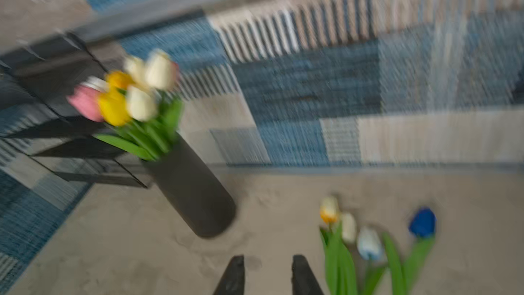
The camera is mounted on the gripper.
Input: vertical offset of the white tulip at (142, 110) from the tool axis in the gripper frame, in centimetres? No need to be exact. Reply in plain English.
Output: The up/down offset of the white tulip at (142, 110) from the tool axis, in the gripper's frame, is 3 centimetres down.
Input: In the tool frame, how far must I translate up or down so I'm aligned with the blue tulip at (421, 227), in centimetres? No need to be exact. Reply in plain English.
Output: The up/down offset of the blue tulip at (421, 227) from the tool axis, in the tool frame, is 20 centimetres down.
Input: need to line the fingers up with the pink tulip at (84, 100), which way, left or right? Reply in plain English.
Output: To grasp the pink tulip at (84, 100), the jaws have to slide left.
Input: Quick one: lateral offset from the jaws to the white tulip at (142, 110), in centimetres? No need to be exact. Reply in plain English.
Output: Relative to the jaws, the side-to-side position of the white tulip at (142, 110) is 16 centimetres to the left.
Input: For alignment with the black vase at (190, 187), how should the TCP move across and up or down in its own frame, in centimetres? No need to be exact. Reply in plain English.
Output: Aligning the claw with the black vase at (190, 187) in the gripper's own frame takes 13 centimetres to the left and 18 centimetres down.
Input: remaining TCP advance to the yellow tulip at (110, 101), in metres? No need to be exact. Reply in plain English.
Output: Projected onto the approach axis, the distance from the fingertips to the yellow tulip at (110, 101) comes to 0.23 metres.
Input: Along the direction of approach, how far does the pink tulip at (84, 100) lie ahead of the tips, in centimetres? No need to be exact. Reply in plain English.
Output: To be level with the pink tulip at (84, 100), the gripper must still advance 25 centimetres.
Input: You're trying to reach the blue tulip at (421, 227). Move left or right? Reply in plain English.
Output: Compared with the jaws, the blue tulip at (421, 227) is off to the right.
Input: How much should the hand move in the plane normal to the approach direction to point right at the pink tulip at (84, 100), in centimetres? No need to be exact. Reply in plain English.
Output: The sideways and vertical offset from the gripper's axis to the pink tulip at (84, 100) is 24 centimetres to the left and 2 centimetres down.
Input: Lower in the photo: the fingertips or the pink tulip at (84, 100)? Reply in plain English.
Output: The fingertips are lower in the photo.
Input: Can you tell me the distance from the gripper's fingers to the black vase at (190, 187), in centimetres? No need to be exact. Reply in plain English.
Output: Measured from the fingertips, the black vase at (190, 187) is 36 centimetres away.
